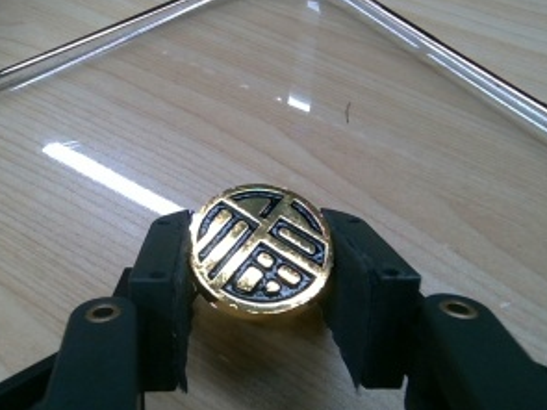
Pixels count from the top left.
- width (the round gold-and-black knob): 0.030 m
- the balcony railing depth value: no balcony railing in view
